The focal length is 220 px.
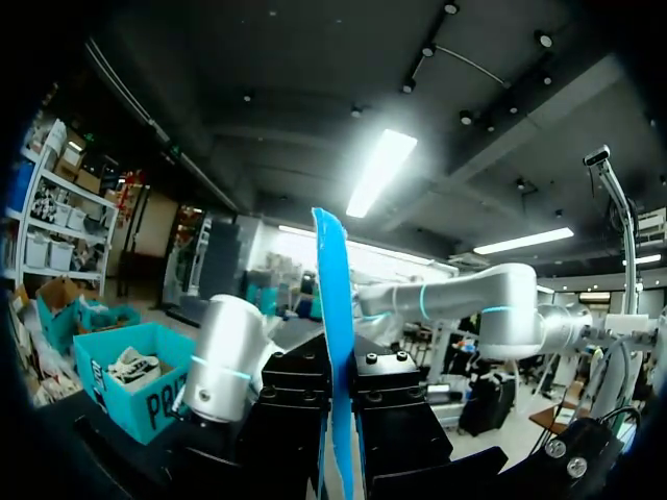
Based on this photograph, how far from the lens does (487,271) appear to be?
0.36 m

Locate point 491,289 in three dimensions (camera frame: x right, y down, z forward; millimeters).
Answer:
(279, 61, 331)

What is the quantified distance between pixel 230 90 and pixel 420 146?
232.3 cm

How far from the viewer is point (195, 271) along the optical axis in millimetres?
3434

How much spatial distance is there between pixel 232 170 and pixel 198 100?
4.991 feet

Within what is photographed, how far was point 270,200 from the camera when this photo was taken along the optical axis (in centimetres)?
437.2

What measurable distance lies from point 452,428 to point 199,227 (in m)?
4.82

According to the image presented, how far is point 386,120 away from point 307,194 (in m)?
2.21

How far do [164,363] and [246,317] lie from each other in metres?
0.67

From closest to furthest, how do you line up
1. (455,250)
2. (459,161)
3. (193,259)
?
(459,161), (193,259), (455,250)

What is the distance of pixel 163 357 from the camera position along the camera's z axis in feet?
1.89

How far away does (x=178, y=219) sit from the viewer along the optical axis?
11.373ft

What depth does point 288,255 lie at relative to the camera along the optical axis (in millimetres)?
4301

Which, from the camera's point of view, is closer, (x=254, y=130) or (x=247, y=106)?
(x=247, y=106)

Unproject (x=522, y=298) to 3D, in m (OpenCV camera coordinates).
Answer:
(0.333, 0.078, 0.291)

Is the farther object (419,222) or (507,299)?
(419,222)

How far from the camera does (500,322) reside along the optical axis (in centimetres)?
30.0

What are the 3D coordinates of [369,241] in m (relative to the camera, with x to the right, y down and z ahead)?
(0.606, -0.290, 4.378)

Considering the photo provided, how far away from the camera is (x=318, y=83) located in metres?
1.66

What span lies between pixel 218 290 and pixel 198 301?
21.6 centimetres

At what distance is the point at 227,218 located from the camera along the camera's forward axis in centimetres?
412.1

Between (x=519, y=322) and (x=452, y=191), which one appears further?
(x=452, y=191)

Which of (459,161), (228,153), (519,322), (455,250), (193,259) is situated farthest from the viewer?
(455,250)
